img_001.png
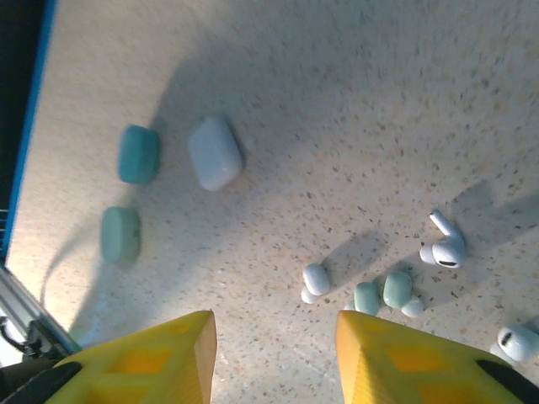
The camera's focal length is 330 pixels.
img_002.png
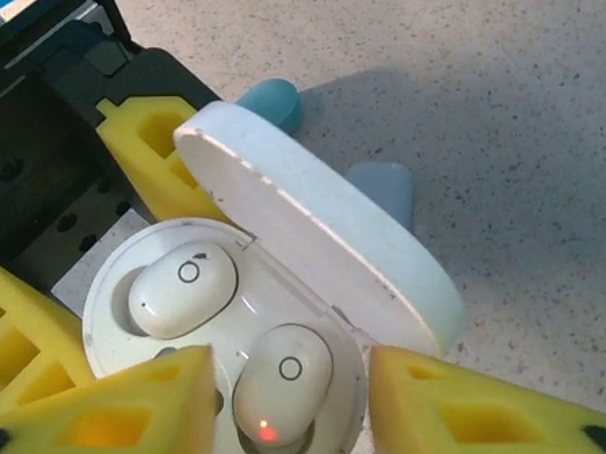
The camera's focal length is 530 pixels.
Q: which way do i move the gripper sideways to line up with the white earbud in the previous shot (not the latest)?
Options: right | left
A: right
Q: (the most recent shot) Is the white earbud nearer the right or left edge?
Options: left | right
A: left
